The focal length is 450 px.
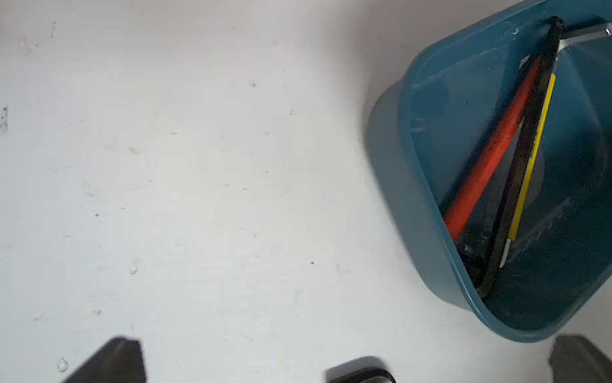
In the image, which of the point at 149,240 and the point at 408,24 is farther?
the point at 408,24

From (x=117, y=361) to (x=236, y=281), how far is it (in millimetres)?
164

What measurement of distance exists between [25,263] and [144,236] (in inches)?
1.98

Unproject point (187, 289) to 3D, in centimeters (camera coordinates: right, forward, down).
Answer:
(-5.9, 25.2, 4.5)

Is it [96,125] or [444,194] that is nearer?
[96,125]

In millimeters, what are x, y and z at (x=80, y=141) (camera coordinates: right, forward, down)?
(-112, 237, -26)

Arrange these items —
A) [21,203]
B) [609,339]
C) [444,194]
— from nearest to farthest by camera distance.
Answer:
1. [21,203]
2. [444,194]
3. [609,339]

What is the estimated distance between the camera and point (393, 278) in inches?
11.60

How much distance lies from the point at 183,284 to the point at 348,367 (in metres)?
0.106

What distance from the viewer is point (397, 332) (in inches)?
11.53

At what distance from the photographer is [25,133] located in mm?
229

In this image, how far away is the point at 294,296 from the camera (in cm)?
27.2

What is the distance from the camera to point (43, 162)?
0.761 ft

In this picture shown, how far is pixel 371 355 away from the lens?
0.286 metres

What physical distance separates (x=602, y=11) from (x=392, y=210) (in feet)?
0.732

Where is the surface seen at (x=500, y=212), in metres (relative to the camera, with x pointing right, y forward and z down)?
(0.137, 0.307, 0.012)

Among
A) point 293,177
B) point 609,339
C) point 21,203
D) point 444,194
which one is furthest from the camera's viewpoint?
point 609,339

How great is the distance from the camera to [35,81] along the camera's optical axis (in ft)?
0.759

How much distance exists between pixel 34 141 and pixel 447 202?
24.5 cm

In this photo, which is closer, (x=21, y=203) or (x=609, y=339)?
(x=21, y=203)

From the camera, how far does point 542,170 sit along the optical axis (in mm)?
342

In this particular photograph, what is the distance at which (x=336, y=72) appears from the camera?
289 mm

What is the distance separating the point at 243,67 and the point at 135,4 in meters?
0.067
